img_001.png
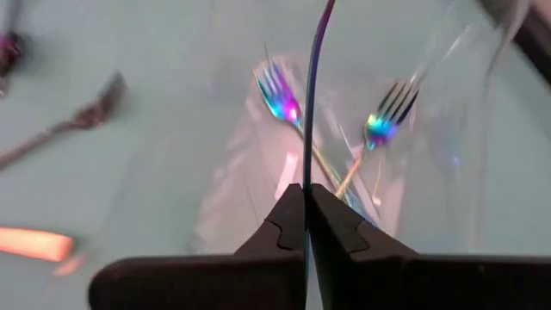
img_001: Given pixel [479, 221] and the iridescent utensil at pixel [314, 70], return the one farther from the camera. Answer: the iridescent utensil at pixel [314, 70]
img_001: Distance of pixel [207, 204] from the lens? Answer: 227 millimetres
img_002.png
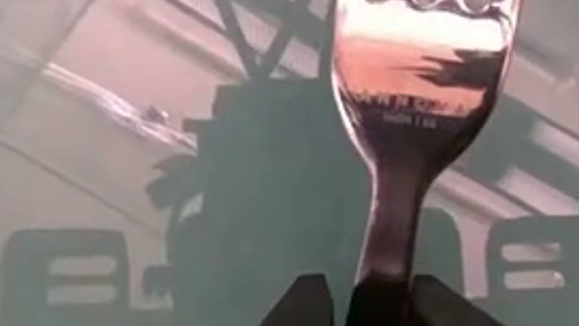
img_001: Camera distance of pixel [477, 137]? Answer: 223 millimetres
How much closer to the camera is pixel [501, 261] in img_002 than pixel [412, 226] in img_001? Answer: 96 millimetres
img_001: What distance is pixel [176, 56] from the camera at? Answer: 281 millimetres
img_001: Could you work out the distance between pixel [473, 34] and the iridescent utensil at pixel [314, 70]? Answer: 151 millimetres
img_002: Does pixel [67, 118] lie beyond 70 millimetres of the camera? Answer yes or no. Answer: yes
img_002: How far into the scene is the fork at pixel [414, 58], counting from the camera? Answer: 98 millimetres
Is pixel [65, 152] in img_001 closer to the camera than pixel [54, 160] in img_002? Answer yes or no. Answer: no
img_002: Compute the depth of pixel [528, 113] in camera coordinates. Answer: 110 millimetres
